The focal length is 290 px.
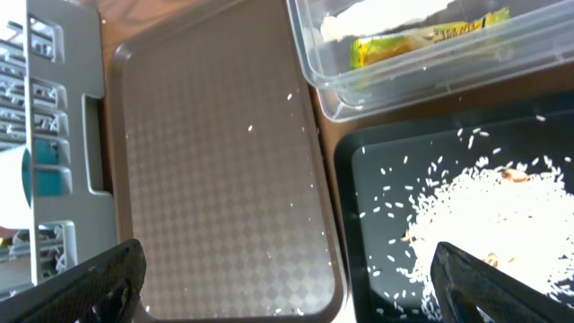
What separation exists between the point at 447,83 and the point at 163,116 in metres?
0.342

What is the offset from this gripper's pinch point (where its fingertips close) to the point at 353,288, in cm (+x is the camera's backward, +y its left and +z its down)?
(-18.0, -6.6, 8.7)

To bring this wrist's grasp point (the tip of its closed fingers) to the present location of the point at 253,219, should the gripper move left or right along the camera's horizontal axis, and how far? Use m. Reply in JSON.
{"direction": "left", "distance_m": 0.035}

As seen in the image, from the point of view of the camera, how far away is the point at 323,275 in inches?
11.65

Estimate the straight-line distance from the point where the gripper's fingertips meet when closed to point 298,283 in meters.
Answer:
0.231

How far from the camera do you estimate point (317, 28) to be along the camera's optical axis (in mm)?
259

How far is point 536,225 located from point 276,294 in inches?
9.65

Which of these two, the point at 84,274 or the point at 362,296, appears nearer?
the point at 84,274

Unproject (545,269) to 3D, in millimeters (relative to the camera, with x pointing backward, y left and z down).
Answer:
(-227, -206, 86)

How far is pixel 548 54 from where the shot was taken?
0.238 metres

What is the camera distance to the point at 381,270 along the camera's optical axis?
0.276m

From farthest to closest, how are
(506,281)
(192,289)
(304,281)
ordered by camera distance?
(192,289) > (304,281) > (506,281)

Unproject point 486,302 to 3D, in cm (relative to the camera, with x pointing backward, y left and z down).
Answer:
(-6.9, -4.8, 3.4)

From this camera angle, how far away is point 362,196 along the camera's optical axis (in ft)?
0.949

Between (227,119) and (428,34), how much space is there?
23.1 centimetres

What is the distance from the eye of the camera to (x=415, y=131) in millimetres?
272

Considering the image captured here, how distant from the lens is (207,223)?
356 millimetres

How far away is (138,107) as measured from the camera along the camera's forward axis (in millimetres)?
418

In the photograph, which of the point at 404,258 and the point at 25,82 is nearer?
the point at 404,258

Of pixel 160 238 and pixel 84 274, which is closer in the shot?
pixel 84 274

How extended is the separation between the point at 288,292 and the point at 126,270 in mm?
255

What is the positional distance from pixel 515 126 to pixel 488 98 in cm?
3.2

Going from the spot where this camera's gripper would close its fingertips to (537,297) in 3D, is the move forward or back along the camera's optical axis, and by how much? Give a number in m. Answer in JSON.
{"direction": "back", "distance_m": 0.034}

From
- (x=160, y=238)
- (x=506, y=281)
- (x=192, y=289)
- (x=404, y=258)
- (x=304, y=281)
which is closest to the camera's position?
(x=506, y=281)

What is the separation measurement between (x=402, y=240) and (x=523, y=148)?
127 mm

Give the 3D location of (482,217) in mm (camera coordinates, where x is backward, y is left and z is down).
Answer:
(-247, -170, 49)

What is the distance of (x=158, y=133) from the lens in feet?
1.309
